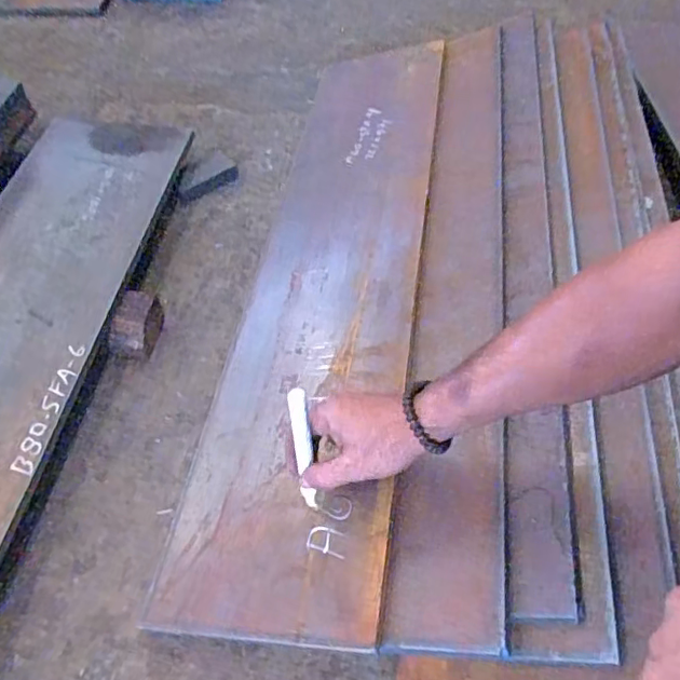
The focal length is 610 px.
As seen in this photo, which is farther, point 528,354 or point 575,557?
point 575,557

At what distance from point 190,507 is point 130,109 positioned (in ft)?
2.467

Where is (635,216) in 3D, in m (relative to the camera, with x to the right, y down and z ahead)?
(0.343, -0.144, 0.708)

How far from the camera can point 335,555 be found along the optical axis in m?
0.533

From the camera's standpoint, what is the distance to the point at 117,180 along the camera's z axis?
857 millimetres

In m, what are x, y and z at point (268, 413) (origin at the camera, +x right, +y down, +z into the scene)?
(-0.076, 0.079, 0.649)

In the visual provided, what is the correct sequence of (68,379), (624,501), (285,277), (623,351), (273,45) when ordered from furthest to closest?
(273,45) > (285,277) > (68,379) > (624,501) > (623,351)

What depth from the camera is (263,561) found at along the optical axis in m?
0.547

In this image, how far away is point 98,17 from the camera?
1.253m

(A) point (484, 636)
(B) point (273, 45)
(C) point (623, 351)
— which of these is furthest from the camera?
(B) point (273, 45)

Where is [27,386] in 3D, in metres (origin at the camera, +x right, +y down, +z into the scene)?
(-0.330, 0.050, 0.643)

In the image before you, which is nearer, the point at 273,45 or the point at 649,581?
the point at 649,581

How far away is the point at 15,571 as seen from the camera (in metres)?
0.591

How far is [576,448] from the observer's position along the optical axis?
0.535 m

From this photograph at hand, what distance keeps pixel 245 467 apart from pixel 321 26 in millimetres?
996

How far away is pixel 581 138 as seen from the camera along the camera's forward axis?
0.779 m

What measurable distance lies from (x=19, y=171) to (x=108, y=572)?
0.591m

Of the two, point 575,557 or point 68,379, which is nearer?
point 575,557

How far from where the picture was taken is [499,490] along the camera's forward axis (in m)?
0.529

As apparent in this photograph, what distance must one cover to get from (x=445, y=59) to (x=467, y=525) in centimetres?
76.6

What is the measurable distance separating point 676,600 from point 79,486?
56.2 centimetres

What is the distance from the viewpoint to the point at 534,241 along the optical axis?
0.696m

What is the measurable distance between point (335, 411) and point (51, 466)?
0.342 metres
